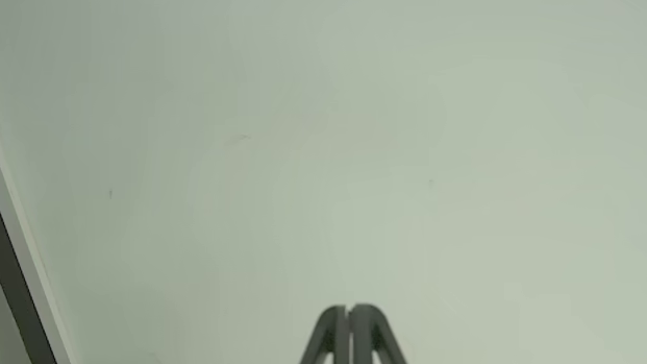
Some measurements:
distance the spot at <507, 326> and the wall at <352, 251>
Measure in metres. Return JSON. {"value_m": 0.266}
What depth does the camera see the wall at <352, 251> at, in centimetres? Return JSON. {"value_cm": 69.4}
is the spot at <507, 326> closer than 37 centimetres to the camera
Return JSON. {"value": false}
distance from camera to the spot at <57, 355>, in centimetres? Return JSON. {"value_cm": 76.5}
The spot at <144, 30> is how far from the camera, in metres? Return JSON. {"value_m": 0.612}
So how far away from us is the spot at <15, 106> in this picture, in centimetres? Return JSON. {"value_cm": 64.8}
